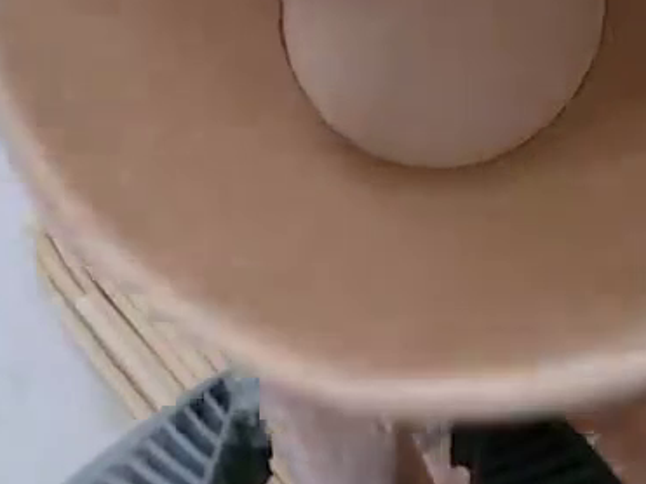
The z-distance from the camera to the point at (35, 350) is 25 centimetres.
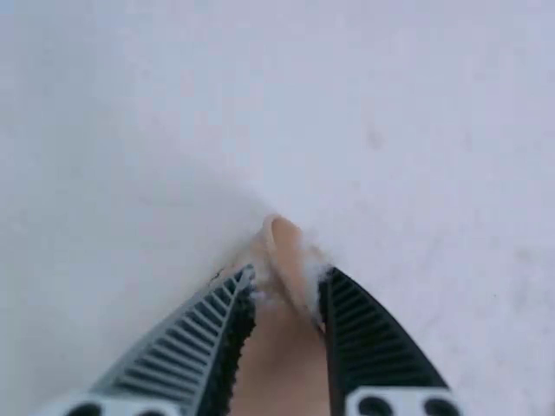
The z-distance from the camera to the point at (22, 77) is 18 centimetres.
